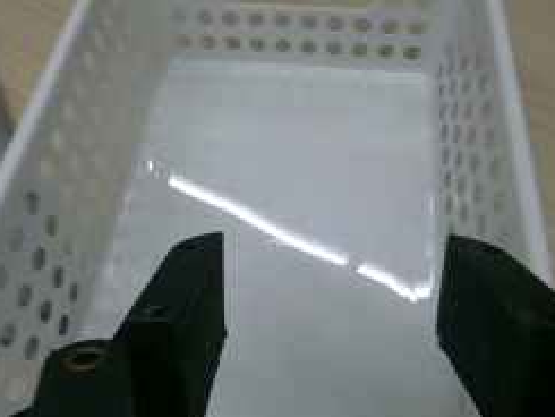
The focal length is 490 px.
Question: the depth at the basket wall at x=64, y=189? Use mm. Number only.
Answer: 193

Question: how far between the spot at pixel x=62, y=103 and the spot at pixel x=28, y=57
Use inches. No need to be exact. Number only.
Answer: 6

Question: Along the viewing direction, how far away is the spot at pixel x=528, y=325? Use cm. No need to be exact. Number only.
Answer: 7

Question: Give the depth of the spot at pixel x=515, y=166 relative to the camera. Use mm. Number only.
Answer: 156

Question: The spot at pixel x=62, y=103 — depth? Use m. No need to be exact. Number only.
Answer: 0.19

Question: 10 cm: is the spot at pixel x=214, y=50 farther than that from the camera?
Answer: Yep

